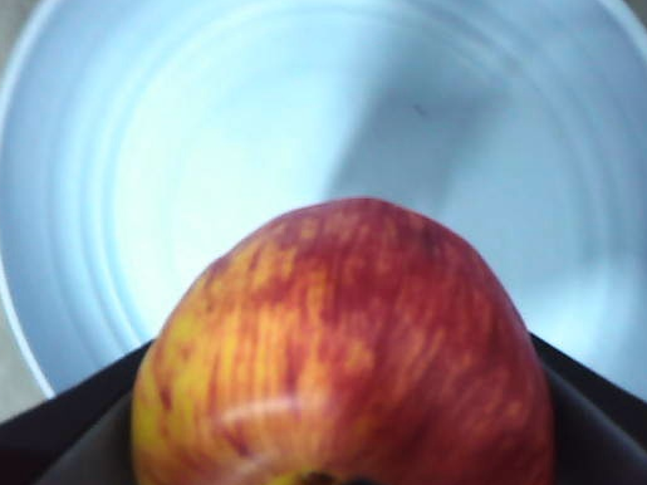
Operator: What's the camera's distance to the apple at (x=348, y=367) in cm? Return JSON.
Robot: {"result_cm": 7.2}
Operator: the plate at (x=354, y=103) further than 8 centimetres from cam
Return JSON.
Robot: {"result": true}
Operator: In the actual world, the apple at (x=348, y=367) is how far from the point at (x=641, y=457) in cm? Return JSON.
Robot: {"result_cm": 4.3}
Operator: Say whether the point at (x=641, y=457) sits closer to the lens than the point at (x=136, y=483) does. Return JSON.
Robot: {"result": true}
Operator: how far apart the plate at (x=354, y=103) and the point at (x=417, y=444)
(Unit: cm) Return JSON.
Robot: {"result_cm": 11.3}
Operator: Is the gap between the camera and the point at (x=21, y=221) smaller than 30 centimetres? Return JSON.
Robot: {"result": true}
Operator: The point at (x=253, y=243) is less than 16 centimetres from camera, true? Return JSON.
Robot: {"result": true}
Operator: Give me the depth of the point at (x=501, y=302). (Unit: cm) Return JSON.
Robot: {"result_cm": 8.8}
